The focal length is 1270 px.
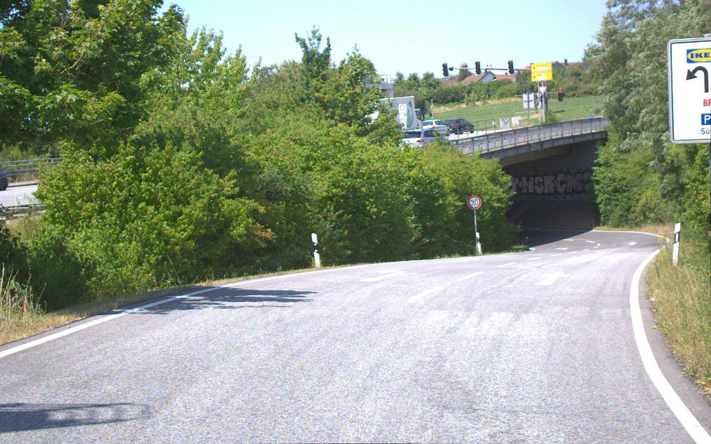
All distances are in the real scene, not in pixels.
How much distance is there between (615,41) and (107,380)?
4522cm

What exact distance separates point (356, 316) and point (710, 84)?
261 inches

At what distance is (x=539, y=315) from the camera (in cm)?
1652

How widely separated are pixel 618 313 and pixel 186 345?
23.3 feet

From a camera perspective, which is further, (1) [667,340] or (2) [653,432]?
(1) [667,340]

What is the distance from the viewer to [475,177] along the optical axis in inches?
2169

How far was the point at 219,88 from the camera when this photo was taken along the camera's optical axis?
1409 inches

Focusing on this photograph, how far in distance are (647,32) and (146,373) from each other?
42.0 meters

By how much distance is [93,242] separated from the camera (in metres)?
23.0

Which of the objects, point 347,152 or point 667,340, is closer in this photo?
point 667,340

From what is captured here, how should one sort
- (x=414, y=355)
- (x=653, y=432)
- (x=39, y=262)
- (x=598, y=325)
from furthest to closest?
(x=39, y=262)
(x=598, y=325)
(x=414, y=355)
(x=653, y=432)

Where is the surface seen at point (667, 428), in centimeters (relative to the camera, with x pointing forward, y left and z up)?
(858, -212, -142)

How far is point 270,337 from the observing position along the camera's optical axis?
1328 centimetres

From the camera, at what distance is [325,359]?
38.2ft

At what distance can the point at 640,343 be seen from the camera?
13495 millimetres

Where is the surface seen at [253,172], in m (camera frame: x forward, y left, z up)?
(29.10, 2.29, 1.01)

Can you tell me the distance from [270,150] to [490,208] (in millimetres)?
25045

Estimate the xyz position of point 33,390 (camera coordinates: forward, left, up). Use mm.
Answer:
(9453, 2385, -1282)

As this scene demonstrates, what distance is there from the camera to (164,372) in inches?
416

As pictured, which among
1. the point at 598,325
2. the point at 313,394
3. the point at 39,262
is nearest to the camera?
the point at 313,394

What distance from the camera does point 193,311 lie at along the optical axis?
15772 millimetres

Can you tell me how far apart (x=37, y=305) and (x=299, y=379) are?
534cm
